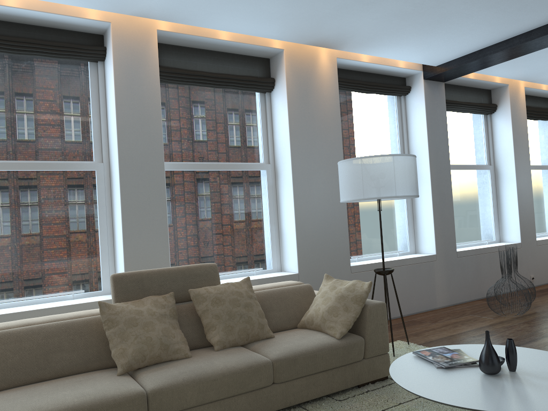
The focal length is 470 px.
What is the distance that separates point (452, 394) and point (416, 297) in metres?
3.71

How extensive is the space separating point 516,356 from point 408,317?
3265mm

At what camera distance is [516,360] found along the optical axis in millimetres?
2372

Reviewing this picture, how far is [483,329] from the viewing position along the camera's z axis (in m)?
4.78

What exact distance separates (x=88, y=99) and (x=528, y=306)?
16.7 ft

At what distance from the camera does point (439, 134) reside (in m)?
6.11

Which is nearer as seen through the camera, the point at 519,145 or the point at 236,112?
the point at 236,112

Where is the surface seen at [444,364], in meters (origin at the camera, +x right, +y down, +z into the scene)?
(0.90, 0.84, 2.50)

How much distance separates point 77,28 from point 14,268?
82.4 inches

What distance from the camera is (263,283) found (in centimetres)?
465

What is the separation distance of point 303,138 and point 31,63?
2.61 metres

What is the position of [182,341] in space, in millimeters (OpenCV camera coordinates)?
(-596, 884, 3081)

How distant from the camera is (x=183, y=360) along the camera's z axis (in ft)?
9.78

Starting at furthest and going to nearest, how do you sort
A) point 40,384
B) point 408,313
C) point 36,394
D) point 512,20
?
point 408,313 → point 512,20 → point 40,384 → point 36,394

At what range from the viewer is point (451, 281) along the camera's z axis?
6076 millimetres

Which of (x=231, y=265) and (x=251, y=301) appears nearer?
(x=251, y=301)

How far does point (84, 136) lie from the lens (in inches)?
166

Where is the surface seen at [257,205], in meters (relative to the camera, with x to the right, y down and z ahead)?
(-0.17, 0.00, 5.05)

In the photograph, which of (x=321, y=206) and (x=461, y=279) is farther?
(x=461, y=279)

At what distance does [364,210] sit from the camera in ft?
19.1

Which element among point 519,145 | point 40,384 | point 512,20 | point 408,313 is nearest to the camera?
point 40,384

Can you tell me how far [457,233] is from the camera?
670 cm

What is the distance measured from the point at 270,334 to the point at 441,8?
10.3 ft
